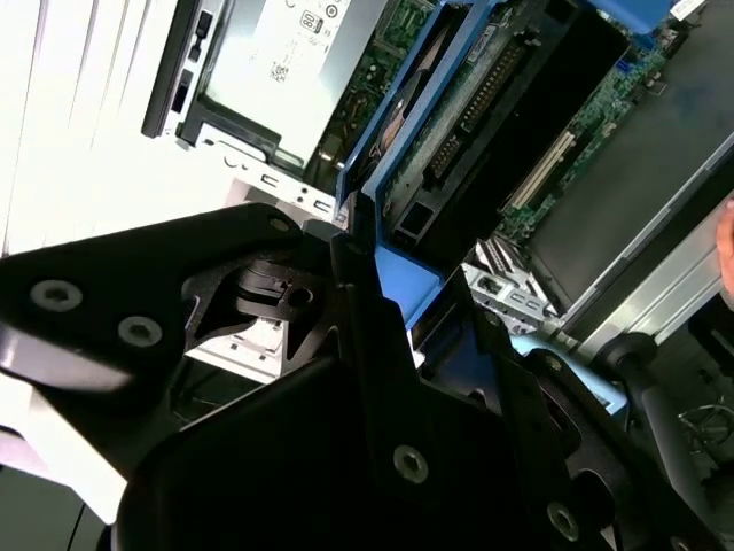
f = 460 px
Work out how far the disk at [482, 93] is from the camera's viewpoint. Give it in cm. Round it. -> I'd estimate 12 cm.
Tell me whether point [561, 179] is closer to the camera than point [111, 361]. -> Nope.
Which one is more in the foreground, point [197, 16] or point [381, 63]? -> Point [197, 16] is in front.
Relative to the camera, is point [357, 93] nearer than point [250, 91]? -> Nope.
What distance is point [242, 231] from the camera at? Give it in cm. Round it. -> Roughly 10 cm from the viewpoint.
Let me check the distance from point [250, 91] to the disk at [482, 93]. Give it in cm. Round it. -> Roughly 20 cm.
